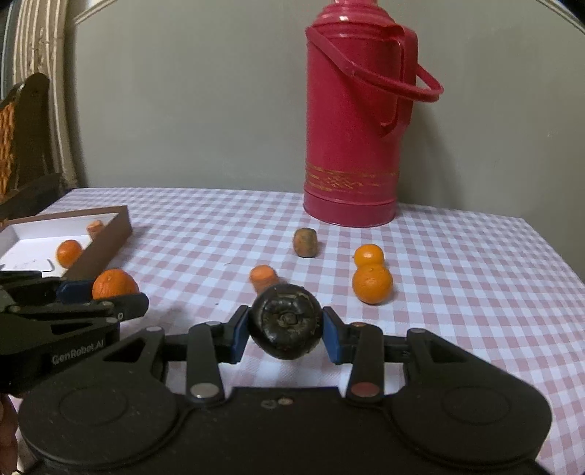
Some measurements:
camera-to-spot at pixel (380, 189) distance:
0.363 m
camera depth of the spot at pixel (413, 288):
0.264 m
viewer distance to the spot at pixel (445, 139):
0.419 m
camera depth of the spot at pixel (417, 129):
0.426 m
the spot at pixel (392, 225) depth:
0.390 m
